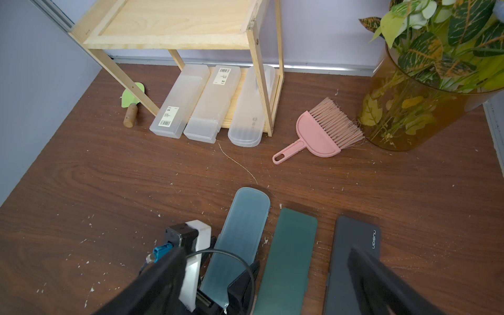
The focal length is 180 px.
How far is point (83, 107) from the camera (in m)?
0.598
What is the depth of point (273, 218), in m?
0.355
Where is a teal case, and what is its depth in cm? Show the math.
Pixel: (284, 284)
Opposite edges: (267, 260), (308, 271)
Size in the image = √((308 - 267)² + (271 - 260)²) = 42 px
Actual size ≈ 7.0 cm
Distance from the camera = focal length × actual size / size in the image = 180 × 7.0 / 42 = 30.0 cm
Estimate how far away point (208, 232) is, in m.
0.226
